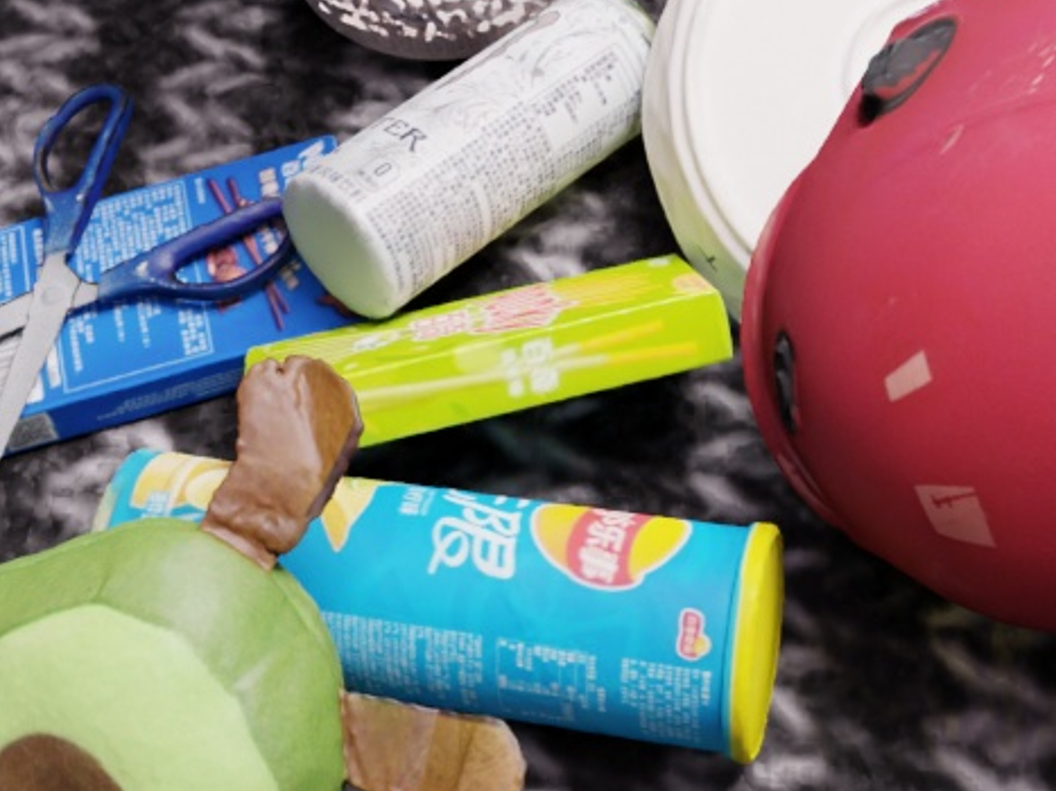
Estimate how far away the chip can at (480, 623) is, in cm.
65.2
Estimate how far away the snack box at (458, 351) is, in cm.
68.9
